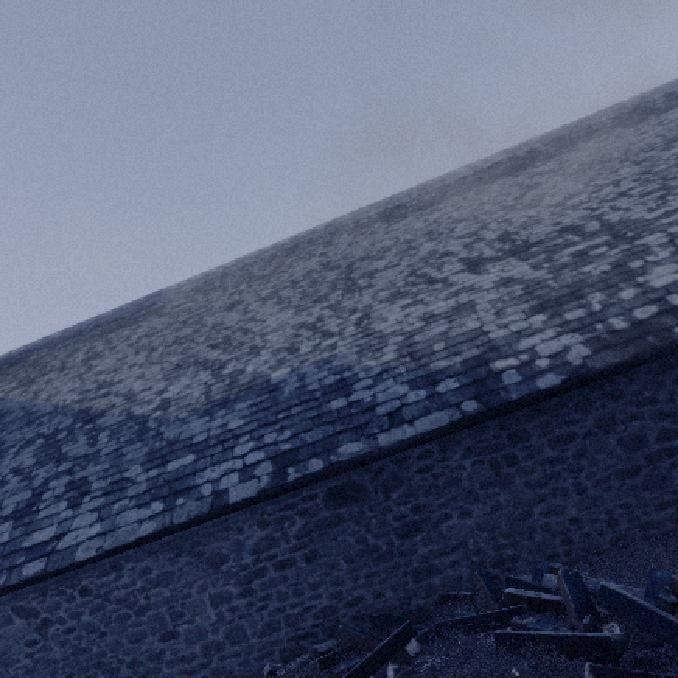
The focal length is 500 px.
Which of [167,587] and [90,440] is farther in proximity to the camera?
[90,440]

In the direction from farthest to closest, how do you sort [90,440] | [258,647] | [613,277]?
[90,440] > [613,277] > [258,647]

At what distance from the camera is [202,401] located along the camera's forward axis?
9.63 metres

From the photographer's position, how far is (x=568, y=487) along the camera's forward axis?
23.7 feet

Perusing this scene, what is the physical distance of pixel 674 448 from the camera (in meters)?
7.22

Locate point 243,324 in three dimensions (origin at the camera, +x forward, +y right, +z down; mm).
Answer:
(11663, -2275, -312)

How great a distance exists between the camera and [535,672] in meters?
4.98

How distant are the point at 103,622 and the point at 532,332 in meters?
8.33

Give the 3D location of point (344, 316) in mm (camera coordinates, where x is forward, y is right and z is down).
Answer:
(10500, 86, -433)

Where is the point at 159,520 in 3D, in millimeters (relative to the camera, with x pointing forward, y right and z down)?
(7452, -2837, 2860)

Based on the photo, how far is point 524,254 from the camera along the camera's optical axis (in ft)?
33.9

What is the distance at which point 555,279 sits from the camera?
9.28 meters

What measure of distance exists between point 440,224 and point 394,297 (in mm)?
3308

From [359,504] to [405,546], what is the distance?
0.90 meters

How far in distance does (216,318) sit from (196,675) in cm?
782

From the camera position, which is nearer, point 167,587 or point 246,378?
point 167,587

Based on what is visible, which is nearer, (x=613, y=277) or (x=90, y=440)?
(x=613, y=277)

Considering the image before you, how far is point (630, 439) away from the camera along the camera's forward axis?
23.9ft

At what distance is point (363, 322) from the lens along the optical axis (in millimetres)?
10084

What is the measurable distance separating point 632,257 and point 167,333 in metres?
10.2

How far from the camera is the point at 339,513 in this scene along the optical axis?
737 centimetres

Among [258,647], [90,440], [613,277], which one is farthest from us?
[90,440]

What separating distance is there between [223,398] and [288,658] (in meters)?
4.64
